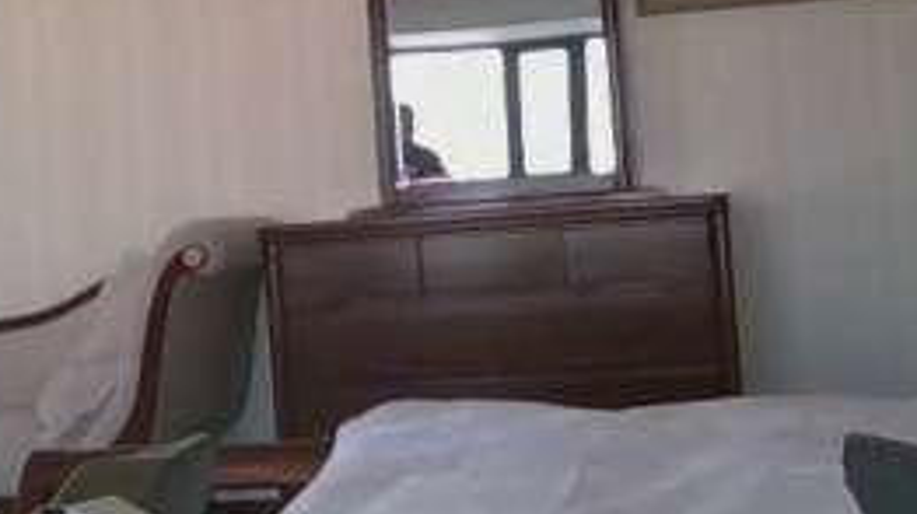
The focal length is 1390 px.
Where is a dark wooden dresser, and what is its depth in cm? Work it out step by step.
Pixel: (586, 302)
Edges: (272, 331), (728, 286)
Apparent size = √((728 − 272)² + (331 − 286)²) = 458 px
Physical size ≈ 112.2 cm
Depth = focal length × physical size ÷ apparent size = 1390 × 112.2 ÷ 458 = 340.5 cm
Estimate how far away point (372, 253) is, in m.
3.41
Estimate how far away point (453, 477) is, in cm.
139.2
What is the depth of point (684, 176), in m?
3.76
